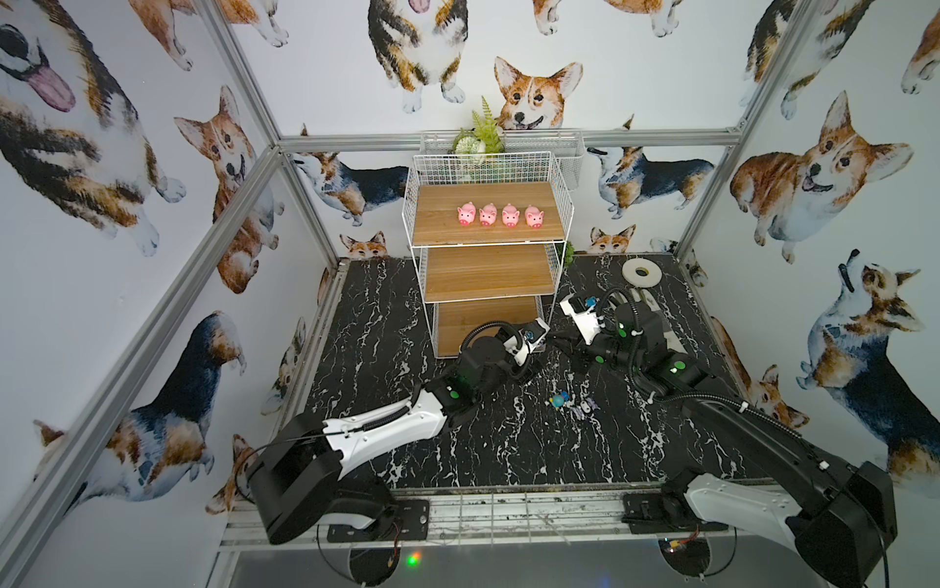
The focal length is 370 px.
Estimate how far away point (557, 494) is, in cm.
78.8
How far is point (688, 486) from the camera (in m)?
0.66
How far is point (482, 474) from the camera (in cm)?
81.5
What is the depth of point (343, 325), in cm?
107.1
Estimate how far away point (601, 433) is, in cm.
86.8
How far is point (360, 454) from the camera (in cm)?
46.2
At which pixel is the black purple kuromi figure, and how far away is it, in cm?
(587, 406), 87.9 cm
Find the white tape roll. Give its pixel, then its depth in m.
(638, 271), 1.201 m
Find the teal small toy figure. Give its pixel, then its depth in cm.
(557, 401), 89.4 cm
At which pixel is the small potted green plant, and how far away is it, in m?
(570, 247), 1.063 m
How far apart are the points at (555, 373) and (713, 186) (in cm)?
70.3
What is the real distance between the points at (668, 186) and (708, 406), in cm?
77.1
